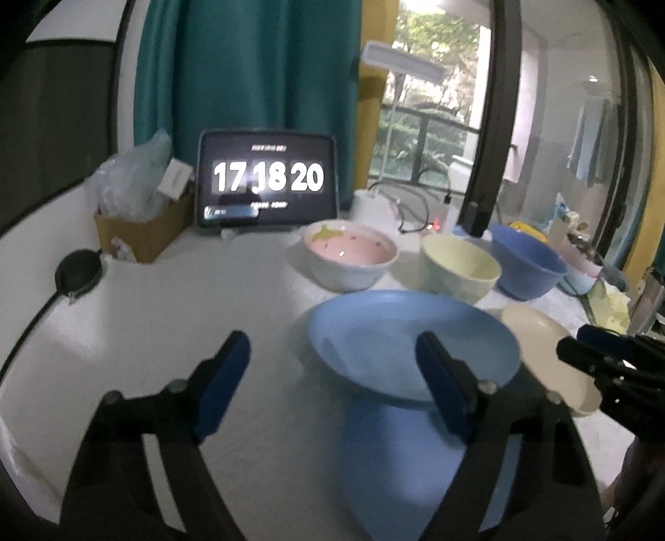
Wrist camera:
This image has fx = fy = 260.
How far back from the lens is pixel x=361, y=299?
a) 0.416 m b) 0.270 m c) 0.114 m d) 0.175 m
b
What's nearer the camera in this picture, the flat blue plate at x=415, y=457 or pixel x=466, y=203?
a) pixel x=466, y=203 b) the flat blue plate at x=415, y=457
b
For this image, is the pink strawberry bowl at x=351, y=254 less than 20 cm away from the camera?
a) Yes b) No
b
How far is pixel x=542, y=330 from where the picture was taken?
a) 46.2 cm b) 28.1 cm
b
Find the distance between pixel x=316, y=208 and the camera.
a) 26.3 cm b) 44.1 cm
b
